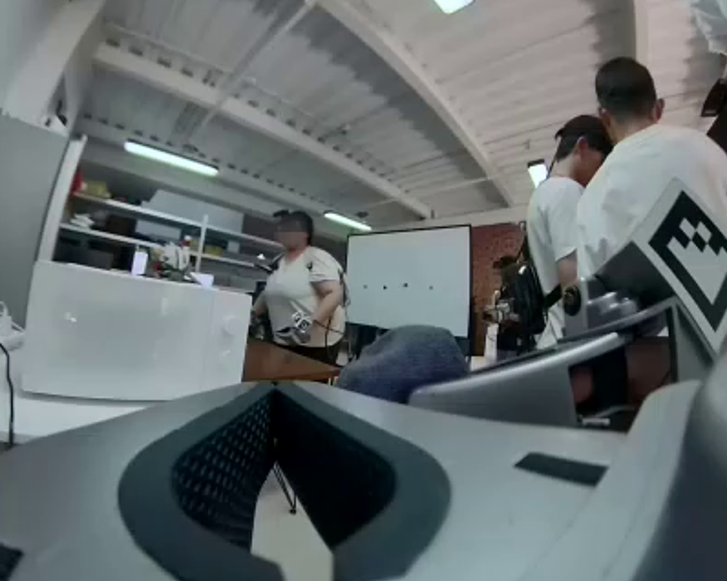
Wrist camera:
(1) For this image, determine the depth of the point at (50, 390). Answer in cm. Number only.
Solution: 30
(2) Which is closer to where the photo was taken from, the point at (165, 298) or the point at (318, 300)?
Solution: point at (165, 298)
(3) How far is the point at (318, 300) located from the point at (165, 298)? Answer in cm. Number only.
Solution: 110
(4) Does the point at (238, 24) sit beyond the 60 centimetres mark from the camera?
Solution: Yep
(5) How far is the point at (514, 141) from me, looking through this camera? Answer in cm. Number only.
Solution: 297
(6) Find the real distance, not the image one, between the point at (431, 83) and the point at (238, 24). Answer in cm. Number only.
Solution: 164
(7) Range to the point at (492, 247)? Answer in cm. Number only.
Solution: 468
